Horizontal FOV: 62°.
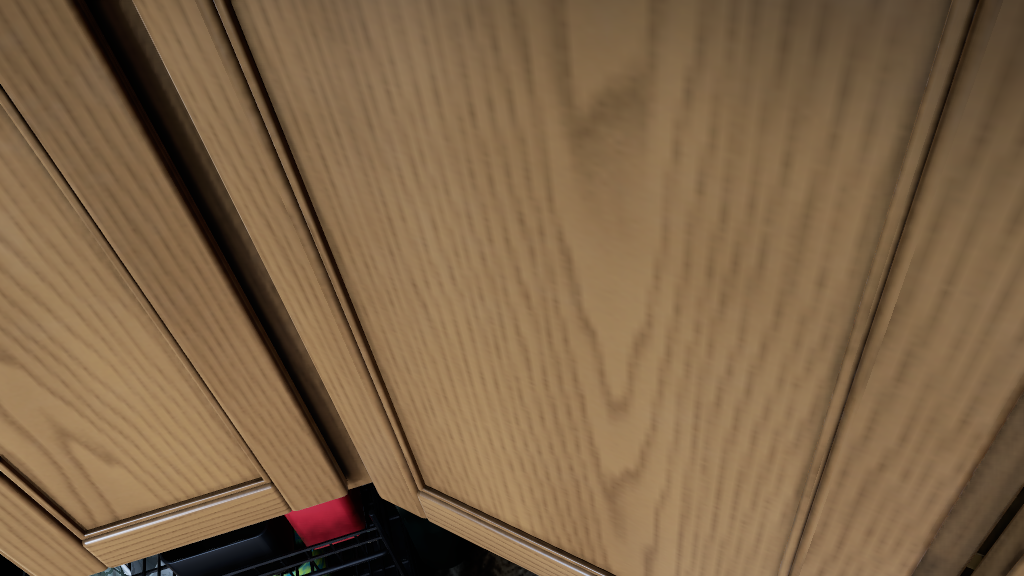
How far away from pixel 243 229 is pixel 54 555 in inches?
14.26

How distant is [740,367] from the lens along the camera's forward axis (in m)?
0.366

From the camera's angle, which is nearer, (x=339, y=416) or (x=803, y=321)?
(x=803, y=321)

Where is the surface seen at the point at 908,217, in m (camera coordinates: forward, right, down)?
(0.261, 0.122, -0.022)

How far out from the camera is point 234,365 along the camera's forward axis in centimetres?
58.6

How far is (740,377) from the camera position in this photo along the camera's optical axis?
1.217 feet

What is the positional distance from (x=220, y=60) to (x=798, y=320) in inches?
10.65

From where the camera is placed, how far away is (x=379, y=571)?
120.2 centimetres

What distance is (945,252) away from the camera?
25.8 centimetres

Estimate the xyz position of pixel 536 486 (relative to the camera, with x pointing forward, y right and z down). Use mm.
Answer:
(572, 16, 134)

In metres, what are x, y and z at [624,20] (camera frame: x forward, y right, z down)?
(0.267, 0.035, -0.084)

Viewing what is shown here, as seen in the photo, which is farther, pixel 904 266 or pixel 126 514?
pixel 126 514

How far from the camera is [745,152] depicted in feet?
0.921

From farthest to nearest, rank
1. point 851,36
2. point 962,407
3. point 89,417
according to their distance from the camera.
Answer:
point 89,417
point 962,407
point 851,36

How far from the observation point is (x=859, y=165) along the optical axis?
0.262 meters

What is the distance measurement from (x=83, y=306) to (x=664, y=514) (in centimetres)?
37.6

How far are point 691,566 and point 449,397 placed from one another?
0.616 feet

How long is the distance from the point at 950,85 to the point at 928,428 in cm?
14.8

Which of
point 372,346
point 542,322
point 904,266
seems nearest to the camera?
point 904,266

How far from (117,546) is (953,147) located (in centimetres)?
69.9

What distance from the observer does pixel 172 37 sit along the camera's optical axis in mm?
384

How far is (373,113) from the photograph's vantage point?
1.200 feet

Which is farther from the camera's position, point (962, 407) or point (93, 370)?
point (93, 370)
